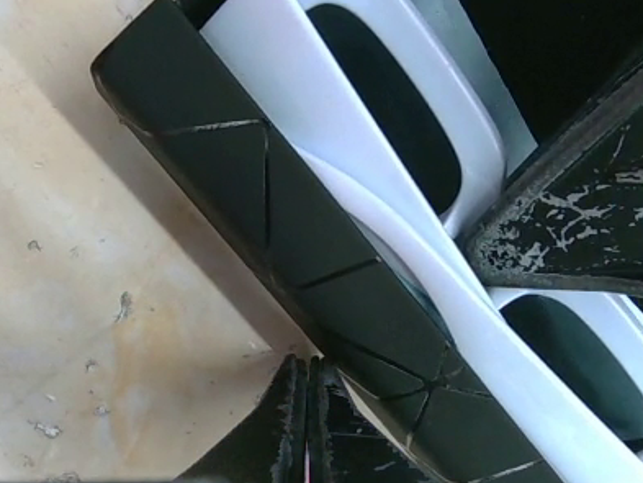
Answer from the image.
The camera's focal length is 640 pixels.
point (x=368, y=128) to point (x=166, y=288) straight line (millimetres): 59
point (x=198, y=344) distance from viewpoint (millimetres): 144
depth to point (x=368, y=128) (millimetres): 116
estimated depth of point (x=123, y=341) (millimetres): 139
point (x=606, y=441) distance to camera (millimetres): 132
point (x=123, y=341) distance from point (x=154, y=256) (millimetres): 20
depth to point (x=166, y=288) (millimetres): 142
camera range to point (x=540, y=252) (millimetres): 128
